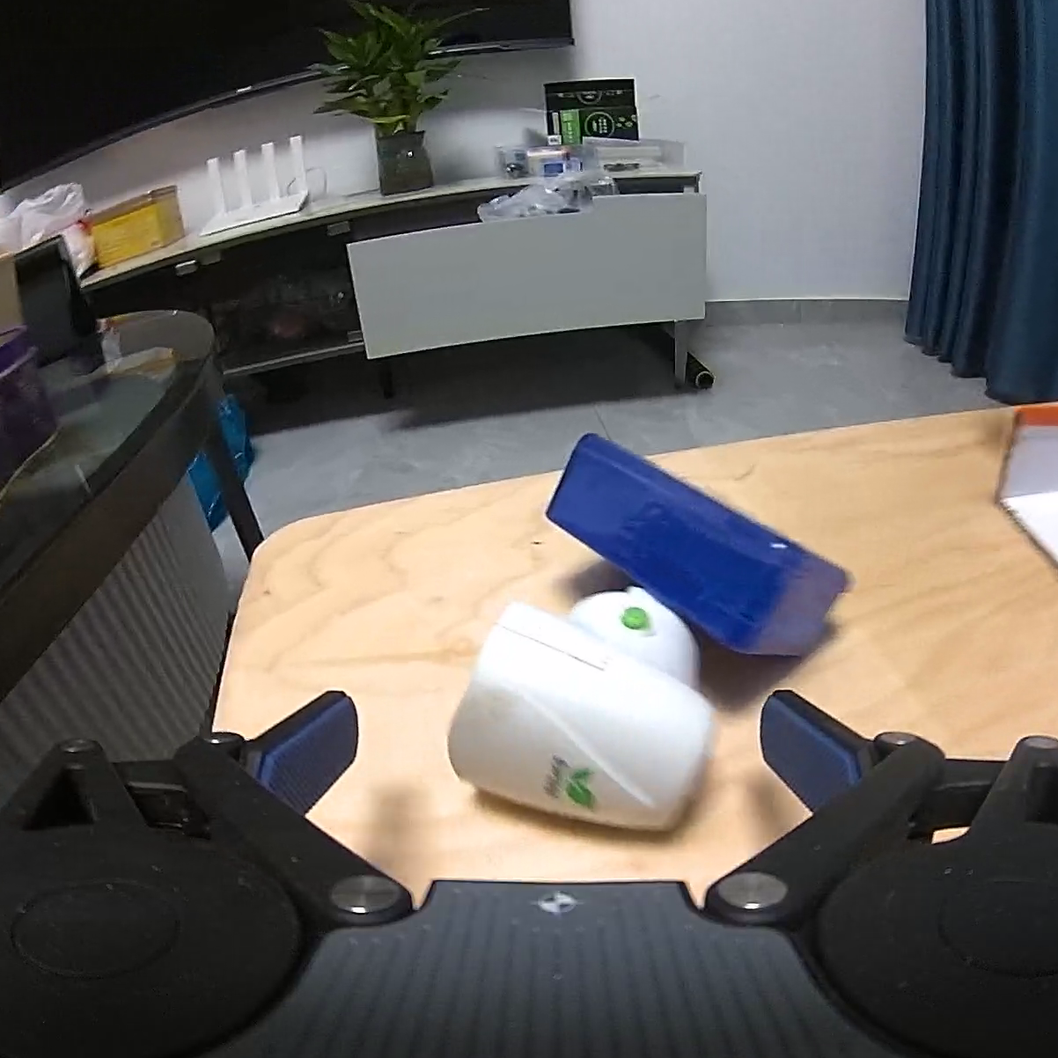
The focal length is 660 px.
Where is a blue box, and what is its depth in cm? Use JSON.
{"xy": [731, 576], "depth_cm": 16.9}
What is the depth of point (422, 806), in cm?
17.4
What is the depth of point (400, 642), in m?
0.229
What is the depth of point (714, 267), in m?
1.561
